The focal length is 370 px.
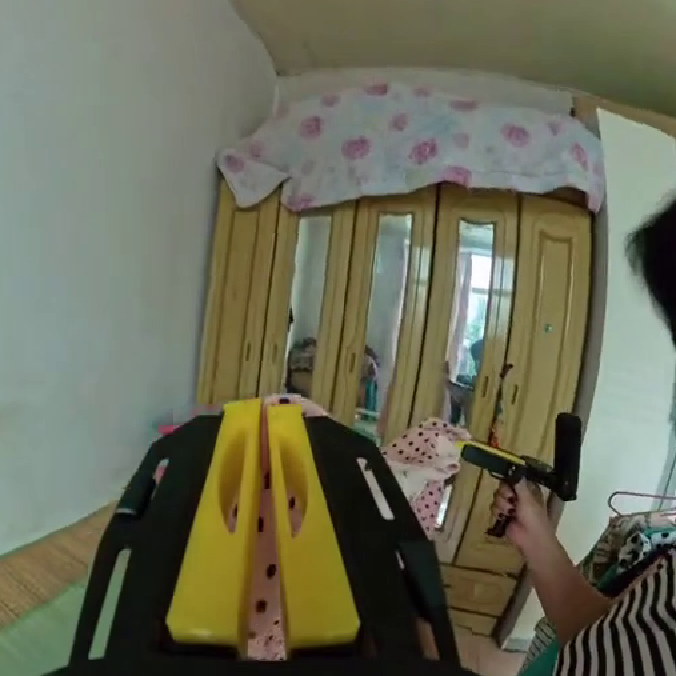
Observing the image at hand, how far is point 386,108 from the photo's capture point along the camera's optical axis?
7.686ft

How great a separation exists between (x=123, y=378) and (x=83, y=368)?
320 mm

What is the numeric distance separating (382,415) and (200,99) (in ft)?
8.12

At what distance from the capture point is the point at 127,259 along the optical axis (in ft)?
6.20

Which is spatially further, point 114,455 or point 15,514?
point 114,455

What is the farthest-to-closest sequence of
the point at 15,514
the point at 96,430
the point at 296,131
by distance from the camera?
the point at 296,131
the point at 96,430
the point at 15,514

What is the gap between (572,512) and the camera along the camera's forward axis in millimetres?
1955

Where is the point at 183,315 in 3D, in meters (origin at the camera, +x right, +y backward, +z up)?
(-1.054, -2.453, 0.185)

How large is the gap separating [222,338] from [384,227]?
4.521 feet

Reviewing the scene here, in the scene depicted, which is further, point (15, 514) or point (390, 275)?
point (390, 275)

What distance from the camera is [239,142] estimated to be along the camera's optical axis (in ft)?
8.58

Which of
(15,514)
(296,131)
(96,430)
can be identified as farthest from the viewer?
(296,131)

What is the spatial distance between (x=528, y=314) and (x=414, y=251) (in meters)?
0.82

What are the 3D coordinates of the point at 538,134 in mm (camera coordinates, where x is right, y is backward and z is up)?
(1282, -2074, 1309)

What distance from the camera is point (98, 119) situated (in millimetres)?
1496

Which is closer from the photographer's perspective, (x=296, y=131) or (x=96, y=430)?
(x=96, y=430)

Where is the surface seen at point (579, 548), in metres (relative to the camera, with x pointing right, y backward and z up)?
(1.634, -1.922, -1.226)

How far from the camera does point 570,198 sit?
2.20 metres

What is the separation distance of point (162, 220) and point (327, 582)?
2444 mm

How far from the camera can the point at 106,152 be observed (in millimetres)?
1597

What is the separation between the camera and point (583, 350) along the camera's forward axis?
7.158 ft

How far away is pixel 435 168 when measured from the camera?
7.346 ft

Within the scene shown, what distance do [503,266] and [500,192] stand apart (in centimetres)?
48.3
